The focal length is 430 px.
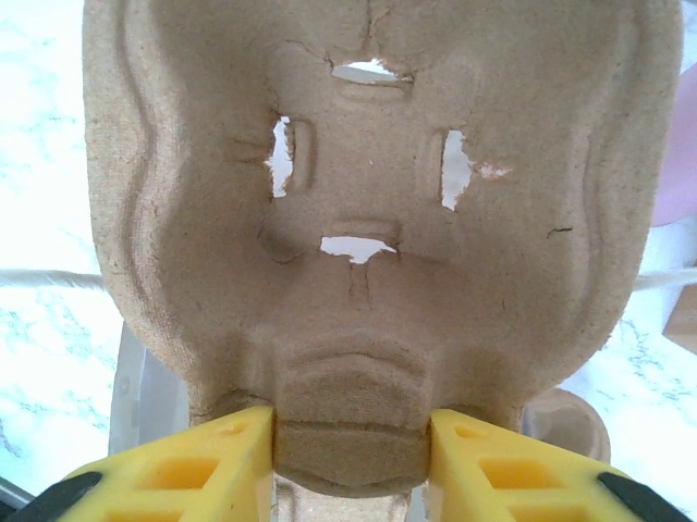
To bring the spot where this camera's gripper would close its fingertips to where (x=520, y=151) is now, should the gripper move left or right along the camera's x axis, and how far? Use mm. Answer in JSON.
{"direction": "right", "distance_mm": 35}

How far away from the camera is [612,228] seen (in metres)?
0.08

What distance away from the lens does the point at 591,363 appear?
1.250 ft

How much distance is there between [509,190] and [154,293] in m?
0.08

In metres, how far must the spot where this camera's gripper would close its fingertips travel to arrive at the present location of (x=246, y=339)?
0.03

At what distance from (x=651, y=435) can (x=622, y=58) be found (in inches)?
16.26

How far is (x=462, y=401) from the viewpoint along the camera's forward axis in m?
0.09

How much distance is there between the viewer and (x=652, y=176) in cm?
7.6

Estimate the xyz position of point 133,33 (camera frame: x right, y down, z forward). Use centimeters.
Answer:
(-3.7, -4.0, 7.3)

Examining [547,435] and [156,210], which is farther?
[547,435]

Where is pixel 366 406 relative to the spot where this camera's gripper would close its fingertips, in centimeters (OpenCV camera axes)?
(0.3, -0.7, -0.8)

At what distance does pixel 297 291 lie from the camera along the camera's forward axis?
102mm

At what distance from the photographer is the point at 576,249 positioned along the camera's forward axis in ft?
0.28

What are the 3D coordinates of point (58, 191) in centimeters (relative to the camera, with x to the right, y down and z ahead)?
(-27.7, -6.9, 40.6)

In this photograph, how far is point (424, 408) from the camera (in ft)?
0.28

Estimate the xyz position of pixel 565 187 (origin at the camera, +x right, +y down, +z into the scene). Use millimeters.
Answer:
(42, -15, 83)

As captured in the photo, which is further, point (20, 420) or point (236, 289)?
point (20, 420)

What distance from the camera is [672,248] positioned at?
39.7cm

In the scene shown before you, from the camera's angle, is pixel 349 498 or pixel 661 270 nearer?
pixel 349 498

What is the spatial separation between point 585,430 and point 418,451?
283 millimetres

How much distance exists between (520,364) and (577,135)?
1.87 inches

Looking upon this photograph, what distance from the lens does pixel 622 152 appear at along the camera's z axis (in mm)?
77

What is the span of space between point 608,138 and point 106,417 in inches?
16.72

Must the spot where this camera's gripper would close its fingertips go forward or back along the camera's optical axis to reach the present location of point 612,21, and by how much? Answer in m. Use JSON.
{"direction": "back", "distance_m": 0.022}
